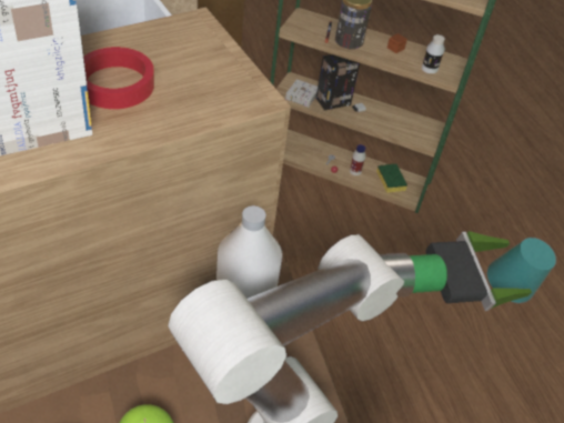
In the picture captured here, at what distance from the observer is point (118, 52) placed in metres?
0.897

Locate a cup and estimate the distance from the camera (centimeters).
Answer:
(522, 267), 108.6 centimeters

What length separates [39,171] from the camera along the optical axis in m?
0.772

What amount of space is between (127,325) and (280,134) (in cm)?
36.7

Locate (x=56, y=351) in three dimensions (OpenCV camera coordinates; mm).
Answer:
(-318, 197, 988)

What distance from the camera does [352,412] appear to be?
1885 mm

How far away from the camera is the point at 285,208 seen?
2.365 meters

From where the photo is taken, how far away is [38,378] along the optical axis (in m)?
1.010

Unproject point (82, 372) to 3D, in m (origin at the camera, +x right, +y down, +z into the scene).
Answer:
(-0.299, 0.242, 1.058)

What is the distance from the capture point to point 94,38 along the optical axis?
95.2 cm

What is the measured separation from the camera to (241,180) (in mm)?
936

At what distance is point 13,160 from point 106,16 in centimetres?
43.7

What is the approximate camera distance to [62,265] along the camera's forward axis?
0.873 m
